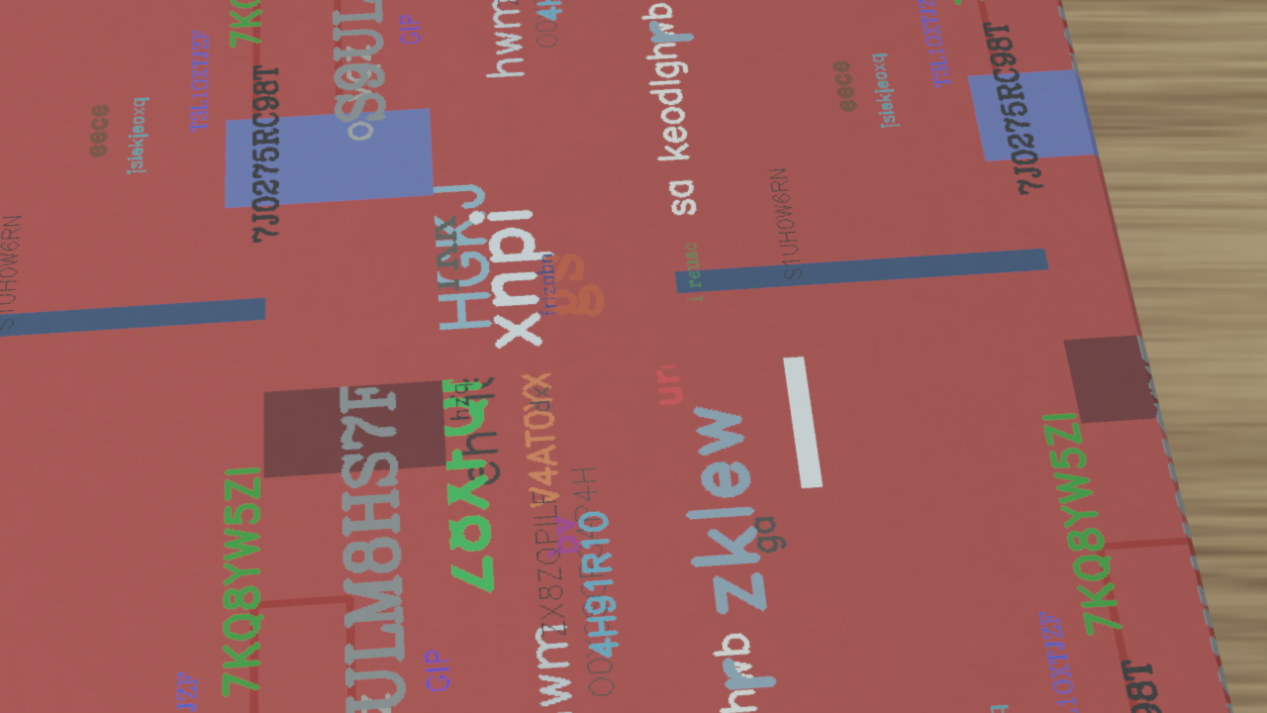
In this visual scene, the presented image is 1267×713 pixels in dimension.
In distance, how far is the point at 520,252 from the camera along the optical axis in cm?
33.9

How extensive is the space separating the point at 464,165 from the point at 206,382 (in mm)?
47

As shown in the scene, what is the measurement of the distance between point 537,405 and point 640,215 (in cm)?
3.3

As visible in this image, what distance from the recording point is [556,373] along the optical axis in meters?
0.328

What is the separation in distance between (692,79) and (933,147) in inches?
1.35

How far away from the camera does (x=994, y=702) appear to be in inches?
11.85

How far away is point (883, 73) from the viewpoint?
1.173 ft

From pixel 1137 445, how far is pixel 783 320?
4.7 centimetres

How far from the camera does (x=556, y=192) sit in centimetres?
34.5

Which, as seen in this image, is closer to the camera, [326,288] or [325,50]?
[326,288]

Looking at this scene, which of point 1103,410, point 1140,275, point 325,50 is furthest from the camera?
point 1140,275

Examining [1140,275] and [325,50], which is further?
[1140,275]

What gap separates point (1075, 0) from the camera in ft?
1.452

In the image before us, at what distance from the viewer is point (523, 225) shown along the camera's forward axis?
342 millimetres

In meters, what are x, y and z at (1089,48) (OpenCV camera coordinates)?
(0.076, -0.052, 0.436)

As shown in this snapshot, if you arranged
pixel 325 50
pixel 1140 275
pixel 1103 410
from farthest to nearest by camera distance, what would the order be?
pixel 1140 275 > pixel 325 50 > pixel 1103 410

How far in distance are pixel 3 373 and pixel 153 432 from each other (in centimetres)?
2.2

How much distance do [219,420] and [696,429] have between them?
59 millimetres

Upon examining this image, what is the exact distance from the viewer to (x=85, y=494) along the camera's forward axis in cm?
31.7

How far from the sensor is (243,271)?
337 mm

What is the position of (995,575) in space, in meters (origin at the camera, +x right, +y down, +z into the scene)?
(0.043, 0.026, 0.311)

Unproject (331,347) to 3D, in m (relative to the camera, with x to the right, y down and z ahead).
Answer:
(-0.038, -0.001, 0.330)
